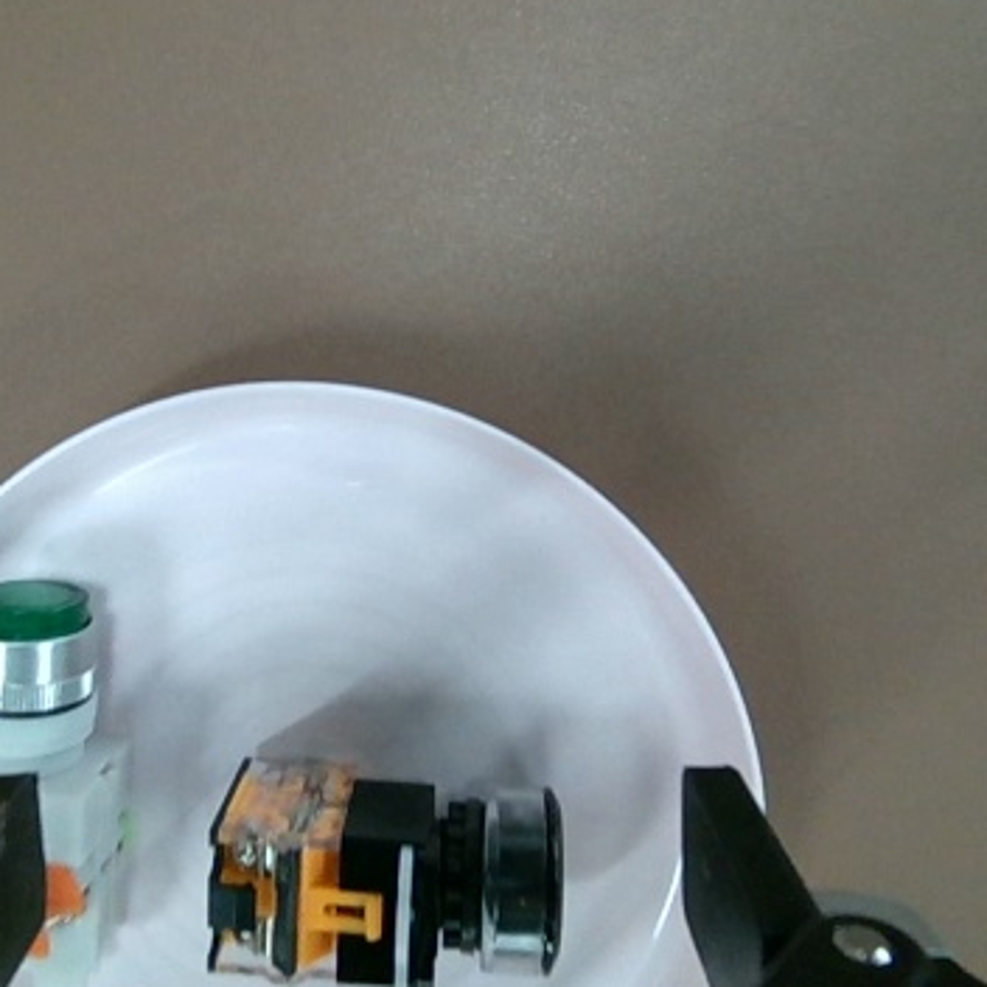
Would moving the green cap near x=29, y=612 rightward in the camera view bring it horizontally closer to the switch near x=371, y=873? Yes
If the wrist rolled 180 degrees so the camera is upside down, would the switch near x=371, y=873 show up to the left or right of the green cap near x=29, y=612? Left
Cutting away the image from the bottom up, is the switch near x=371, y=873 gone before the green cap near x=29, y=612? Yes
